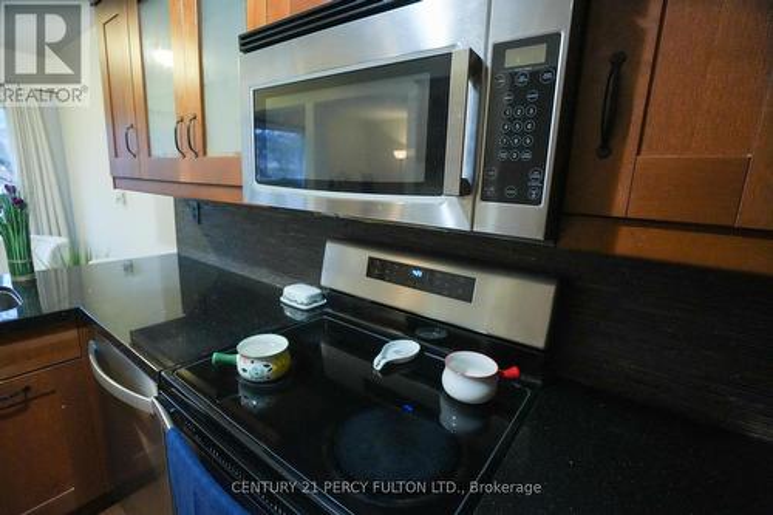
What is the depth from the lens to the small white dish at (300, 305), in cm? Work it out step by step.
Edges: (279, 301), (326, 302)
Real size parallel to the image plane ≈ 14.9 cm
Size in pixels = √((326 − 279)² + (302 − 301)²) = 47 px
Focal length ≈ 370 px
Distance from the camera = focal length × real size ÷ size in pixels = 370 × 14.9 ÷ 47 = 117.3 cm
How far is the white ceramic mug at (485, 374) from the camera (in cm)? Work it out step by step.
Edges: (441, 376), (518, 376)
Real size parallel to the image plane ≈ 14.9 cm
Size in pixels = 518 − 441 = 77 px
Distance from the camera = focal length × real size ÷ size in pixels = 370 × 14.9 ÷ 77 = 71.6 cm
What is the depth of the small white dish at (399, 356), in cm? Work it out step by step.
Edges: (372, 364), (421, 347)
Real size parallel to the image plane ≈ 12.0 cm
Size in pixels = √((421 − 372)² + (364 − 347)²) = 52 px
Distance from the camera = focal length × real size ÷ size in pixels = 370 × 12.0 ÷ 52 = 85.4 cm
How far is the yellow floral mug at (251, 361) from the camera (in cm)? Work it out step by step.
Edges: (211, 361), (290, 345)
Real size parallel to the image plane ≈ 16.4 cm
Size in pixels = √((290 − 211)² + (361 − 345)²) = 81 px
Distance from the camera = focal length × real size ÷ size in pixels = 370 × 16.4 ÷ 81 = 74.9 cm
